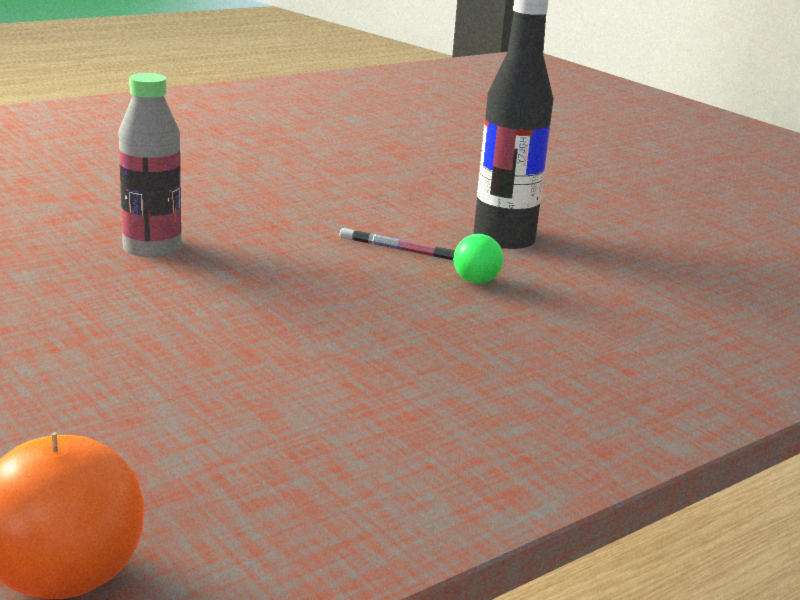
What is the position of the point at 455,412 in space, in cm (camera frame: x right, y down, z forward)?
(3.8, 7.7, 77.2)

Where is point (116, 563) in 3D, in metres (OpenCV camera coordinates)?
(-0.141, 0.131, 0.559)

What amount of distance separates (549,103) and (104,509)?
60.6 centimetres

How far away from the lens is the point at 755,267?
1.05 m

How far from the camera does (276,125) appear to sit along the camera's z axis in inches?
53.91

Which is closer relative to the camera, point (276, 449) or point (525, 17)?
point (276, 449)

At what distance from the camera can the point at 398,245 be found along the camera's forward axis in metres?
1.03

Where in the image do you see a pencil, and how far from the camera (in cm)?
(397, 244), 102.9 cm

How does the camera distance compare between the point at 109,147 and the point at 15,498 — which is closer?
the point at 15,498

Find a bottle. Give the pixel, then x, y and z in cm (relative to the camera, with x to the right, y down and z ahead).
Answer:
(516, 134), at (10.4, -14.8, 100.8)

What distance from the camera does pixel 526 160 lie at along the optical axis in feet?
3.34

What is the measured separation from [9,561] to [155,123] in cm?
48.2

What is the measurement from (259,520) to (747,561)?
4.417ft

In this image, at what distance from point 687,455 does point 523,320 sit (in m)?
0.21

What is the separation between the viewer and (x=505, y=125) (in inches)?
39.67

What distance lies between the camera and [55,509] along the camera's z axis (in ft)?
1.76

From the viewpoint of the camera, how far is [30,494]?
53.7 cm

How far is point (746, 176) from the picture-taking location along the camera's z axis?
1.31m

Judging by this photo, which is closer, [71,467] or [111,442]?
[71,467]
